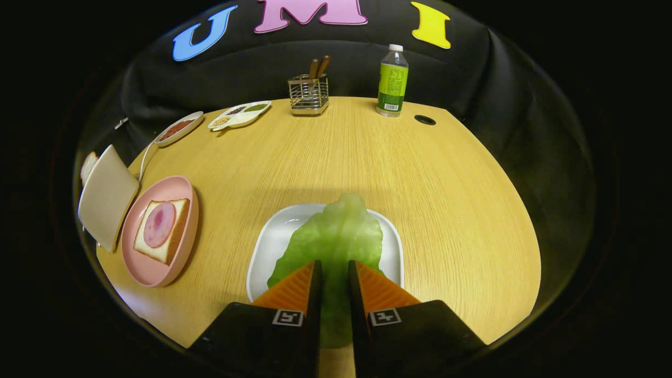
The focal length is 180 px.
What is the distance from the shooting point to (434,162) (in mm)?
264

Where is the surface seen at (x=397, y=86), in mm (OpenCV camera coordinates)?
(132, -256, 309)

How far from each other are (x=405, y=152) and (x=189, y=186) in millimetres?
344

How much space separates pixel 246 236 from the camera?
17.1 cm

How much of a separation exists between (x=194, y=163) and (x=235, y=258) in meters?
0.272

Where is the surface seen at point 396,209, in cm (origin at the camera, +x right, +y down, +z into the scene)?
(6.9, 2.6, 19.5)

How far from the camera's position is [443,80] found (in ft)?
1.548

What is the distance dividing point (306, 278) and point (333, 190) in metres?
0.130

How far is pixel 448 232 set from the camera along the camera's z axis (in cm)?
16.9

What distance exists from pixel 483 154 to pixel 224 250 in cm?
49.9

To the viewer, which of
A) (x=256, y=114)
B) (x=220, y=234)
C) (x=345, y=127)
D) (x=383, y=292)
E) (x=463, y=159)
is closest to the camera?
(x=383, y=292)

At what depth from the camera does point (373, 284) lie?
0.100 m

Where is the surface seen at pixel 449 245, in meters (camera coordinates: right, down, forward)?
(0.123, 0.069, 0.156)

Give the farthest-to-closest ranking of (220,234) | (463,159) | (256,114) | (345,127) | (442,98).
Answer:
1. (442,98)
2. (256,114)
3. (345,127)
4. (463,159)
5. (220,234)

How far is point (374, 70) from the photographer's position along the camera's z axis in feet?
1.515

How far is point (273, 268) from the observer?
0.144 m

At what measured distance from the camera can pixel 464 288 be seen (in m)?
0.117

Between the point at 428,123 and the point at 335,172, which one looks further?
the point at 428,123

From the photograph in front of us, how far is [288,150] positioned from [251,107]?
31.5 cm

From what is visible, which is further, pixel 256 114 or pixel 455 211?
pixel 256 114

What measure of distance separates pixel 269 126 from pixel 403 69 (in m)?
0.334

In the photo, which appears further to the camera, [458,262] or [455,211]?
[455,211]

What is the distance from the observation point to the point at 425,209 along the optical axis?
0.634ft
